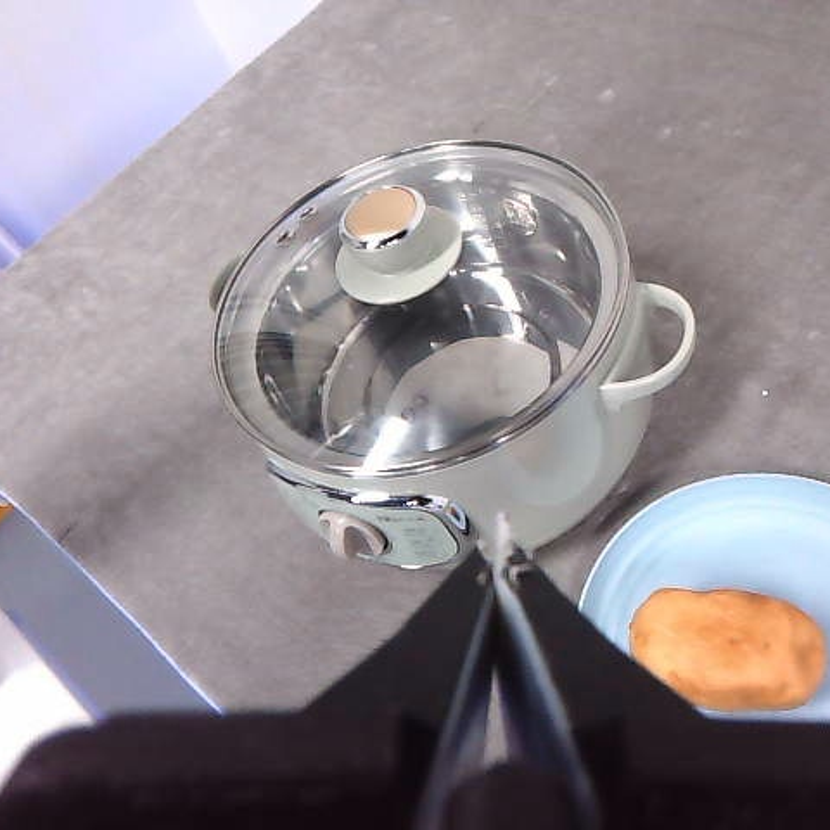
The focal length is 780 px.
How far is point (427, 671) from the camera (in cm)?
8.7
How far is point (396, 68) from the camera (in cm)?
82.1
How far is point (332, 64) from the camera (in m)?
0.853
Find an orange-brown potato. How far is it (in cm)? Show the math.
Pixel: (732, 649)
Endpoints: (631, 647), (824, 652)
Size in the image = √((824 − 631)² + (652 − 647)²) = 193 px
Actual size ≈ 9.1 cm
Depth = focal length × actual size ÷ size in the image = 780 × 9.1 ÷ 193 = 36.8 cm
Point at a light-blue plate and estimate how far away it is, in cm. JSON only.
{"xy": [808, 543], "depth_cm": 43.8}
